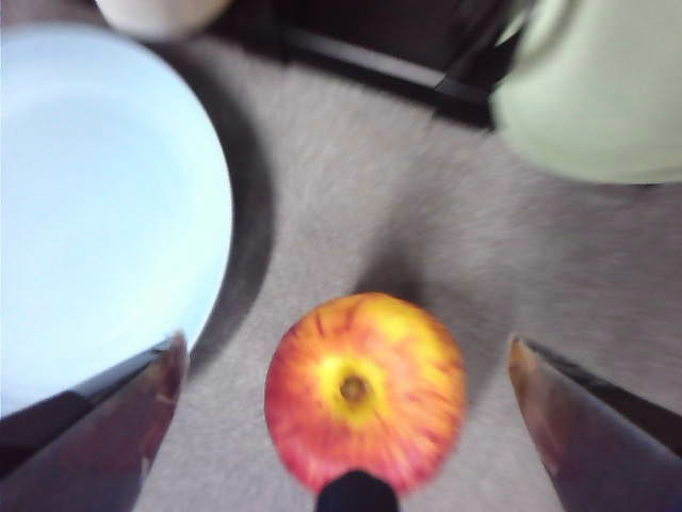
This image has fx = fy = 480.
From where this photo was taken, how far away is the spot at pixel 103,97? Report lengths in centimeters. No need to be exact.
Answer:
I'd say 24 cm.
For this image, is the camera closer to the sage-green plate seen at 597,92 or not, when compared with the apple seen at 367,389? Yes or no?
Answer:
No.
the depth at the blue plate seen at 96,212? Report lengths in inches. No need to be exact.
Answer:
The blue plate seen at 96,212 sits about 9 in away.
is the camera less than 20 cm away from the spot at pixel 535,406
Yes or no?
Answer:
Yes.
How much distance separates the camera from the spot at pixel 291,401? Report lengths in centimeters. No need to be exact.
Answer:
It's roughly 15 cm from the lens.
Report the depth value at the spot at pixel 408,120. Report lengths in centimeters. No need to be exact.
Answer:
The depth is 23 cm.
